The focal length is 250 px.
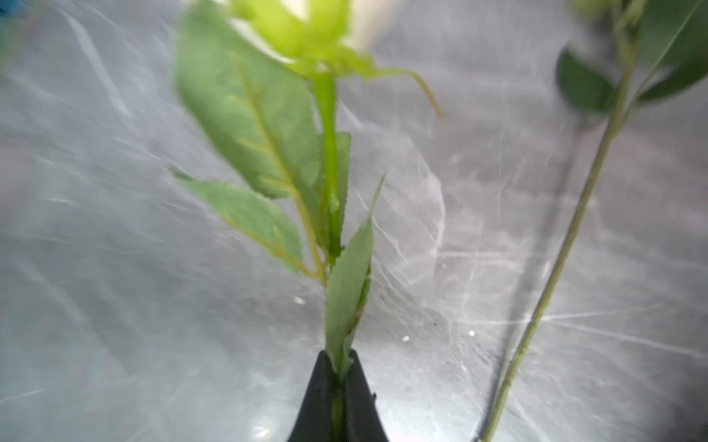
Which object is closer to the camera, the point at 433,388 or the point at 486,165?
the point at 433,388

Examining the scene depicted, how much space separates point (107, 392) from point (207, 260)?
96 millimetres

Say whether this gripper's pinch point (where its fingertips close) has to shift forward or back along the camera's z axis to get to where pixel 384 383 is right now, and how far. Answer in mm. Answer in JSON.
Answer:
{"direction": "forward", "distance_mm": 51}

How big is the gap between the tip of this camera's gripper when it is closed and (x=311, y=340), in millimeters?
64

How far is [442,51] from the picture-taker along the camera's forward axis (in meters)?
0.189

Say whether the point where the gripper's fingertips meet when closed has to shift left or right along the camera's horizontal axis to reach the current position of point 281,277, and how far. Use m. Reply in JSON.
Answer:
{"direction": "left", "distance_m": 0.040}

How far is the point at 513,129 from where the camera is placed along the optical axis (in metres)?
0.173

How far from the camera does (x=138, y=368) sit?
0.157 m

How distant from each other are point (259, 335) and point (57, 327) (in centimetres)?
13.9

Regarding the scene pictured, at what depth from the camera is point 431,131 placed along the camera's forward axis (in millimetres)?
176

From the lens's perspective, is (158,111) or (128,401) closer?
(128,401)

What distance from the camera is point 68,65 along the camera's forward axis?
20.8 centimetres

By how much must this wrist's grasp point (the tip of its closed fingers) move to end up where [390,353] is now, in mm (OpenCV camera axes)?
(29, 24, 54)

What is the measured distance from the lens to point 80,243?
0.175 meters

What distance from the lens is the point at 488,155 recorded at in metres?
0.170

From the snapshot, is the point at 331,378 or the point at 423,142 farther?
the point at 423,142

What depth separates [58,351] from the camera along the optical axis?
0.162 meters

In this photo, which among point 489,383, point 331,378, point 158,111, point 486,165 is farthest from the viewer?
point 158,111

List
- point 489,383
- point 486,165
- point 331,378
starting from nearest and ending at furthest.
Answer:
1. point 331,378
2. point 489,383
3. point 486,165

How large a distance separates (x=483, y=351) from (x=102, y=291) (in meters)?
0.250

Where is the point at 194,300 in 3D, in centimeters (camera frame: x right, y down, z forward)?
(-9.7, 4.8, 16.3)

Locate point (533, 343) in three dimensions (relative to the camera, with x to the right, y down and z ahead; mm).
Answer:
(114, 68, 146)

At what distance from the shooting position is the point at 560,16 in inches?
7.43

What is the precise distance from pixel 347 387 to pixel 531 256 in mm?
147

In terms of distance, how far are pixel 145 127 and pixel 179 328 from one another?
0.477 feet

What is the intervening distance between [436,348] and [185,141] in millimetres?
221

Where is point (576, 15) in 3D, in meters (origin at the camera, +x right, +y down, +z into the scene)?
(0.178, -0.148, 0.188)
